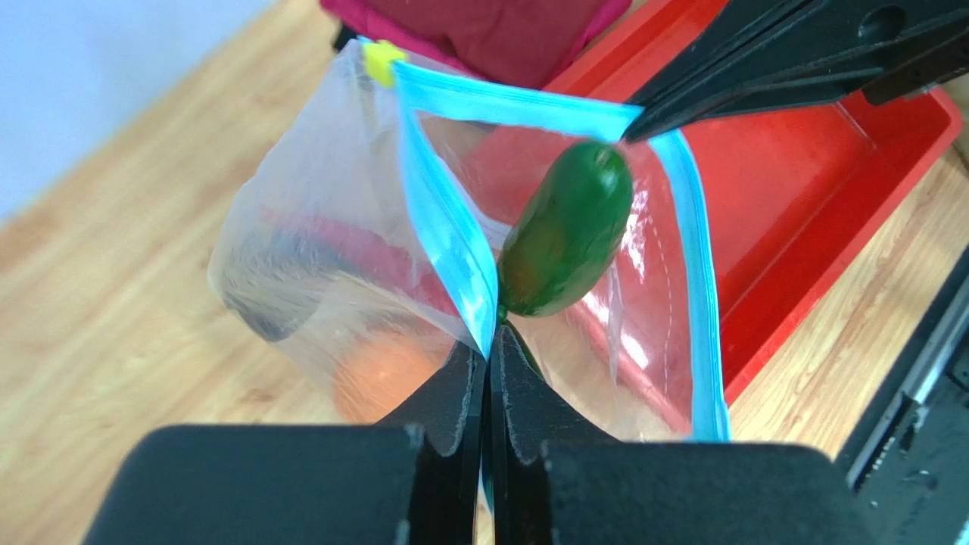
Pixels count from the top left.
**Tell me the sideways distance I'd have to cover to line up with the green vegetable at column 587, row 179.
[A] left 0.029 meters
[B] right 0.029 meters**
[B] right 0.029 meters

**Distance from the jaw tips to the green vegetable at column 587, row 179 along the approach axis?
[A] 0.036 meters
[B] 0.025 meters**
[A] 0.036 meters

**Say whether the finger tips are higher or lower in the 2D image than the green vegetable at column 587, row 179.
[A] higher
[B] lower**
[B] lower

